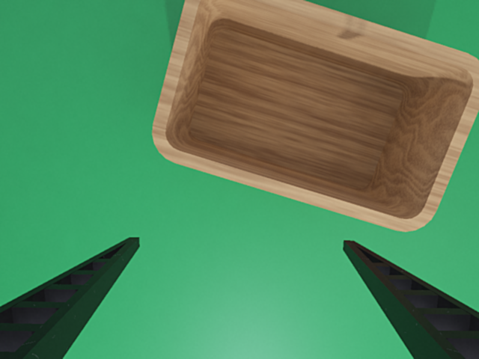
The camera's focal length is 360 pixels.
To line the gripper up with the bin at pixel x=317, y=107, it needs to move 5.3 centimetres to the right.
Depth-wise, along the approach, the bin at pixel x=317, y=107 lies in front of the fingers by 11.5 centimetres.
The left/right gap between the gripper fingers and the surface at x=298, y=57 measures 3.8 centimetres to the right.
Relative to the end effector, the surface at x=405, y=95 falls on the right.
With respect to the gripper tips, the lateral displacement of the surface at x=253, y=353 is 0.9 centimetres to the right.
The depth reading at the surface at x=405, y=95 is 24.2 centimetres.
